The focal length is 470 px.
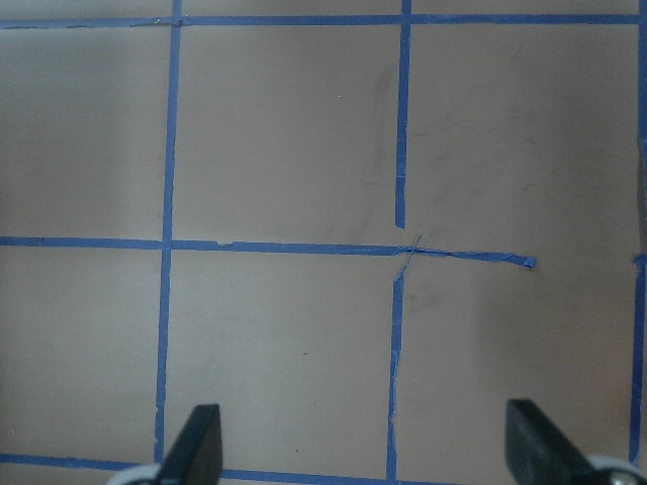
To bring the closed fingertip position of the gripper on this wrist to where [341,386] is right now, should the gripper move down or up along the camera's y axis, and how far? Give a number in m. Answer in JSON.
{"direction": "down", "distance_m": 0.089}

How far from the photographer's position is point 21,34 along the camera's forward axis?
513 millimetres

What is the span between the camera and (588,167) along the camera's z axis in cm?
46.7

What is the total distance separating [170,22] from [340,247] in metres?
0.300

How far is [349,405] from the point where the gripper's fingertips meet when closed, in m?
0.341

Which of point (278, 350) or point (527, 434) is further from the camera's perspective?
point (278, 350)

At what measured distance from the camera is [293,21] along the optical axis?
1.608 ft

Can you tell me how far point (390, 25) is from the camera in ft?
1.583

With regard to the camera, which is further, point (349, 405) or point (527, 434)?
point (349, 405)

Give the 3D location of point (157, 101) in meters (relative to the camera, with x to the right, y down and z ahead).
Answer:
(-0.179, -0.152, 0.500)

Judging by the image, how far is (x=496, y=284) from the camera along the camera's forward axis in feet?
1.552

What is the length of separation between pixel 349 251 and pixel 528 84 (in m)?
0.246

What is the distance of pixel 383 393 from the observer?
0.481 m

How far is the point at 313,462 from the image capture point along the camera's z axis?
48.6 cm

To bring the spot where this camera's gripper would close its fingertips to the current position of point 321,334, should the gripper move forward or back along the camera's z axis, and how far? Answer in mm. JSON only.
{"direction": "forward", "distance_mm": 326}

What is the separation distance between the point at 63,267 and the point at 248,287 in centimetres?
20.5

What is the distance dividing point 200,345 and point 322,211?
0.626 feet

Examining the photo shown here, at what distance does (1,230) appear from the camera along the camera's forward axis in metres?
0.513

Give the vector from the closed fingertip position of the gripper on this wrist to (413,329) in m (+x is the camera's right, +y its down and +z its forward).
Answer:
(0.079, 0.030, 0.319)

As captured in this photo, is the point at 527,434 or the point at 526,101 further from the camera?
the point at 526,101

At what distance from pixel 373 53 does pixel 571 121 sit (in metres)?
0.211

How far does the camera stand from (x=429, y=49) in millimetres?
479

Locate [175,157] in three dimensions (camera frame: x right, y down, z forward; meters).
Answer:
(-0.159, -0.093, 0.499)

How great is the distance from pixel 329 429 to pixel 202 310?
18.1 centimetres

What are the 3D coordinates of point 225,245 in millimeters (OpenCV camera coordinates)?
(-104, 1, 494)
